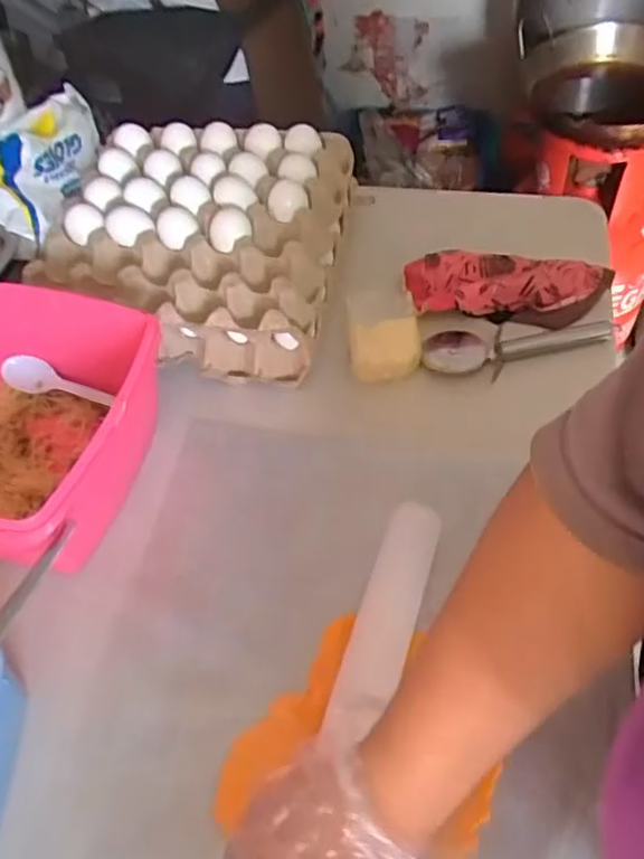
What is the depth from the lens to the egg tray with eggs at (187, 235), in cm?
68.8
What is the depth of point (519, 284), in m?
0.660
